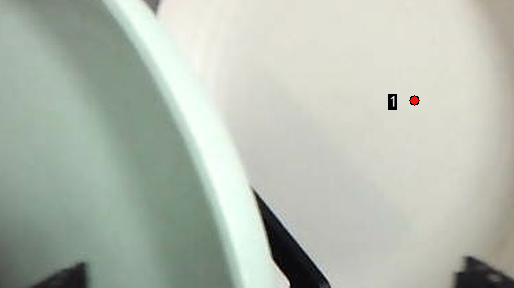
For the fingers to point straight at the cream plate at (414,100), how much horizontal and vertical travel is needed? right: 2.2 inches, up: 0.3 inches
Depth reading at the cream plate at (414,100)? about 9.5 inches
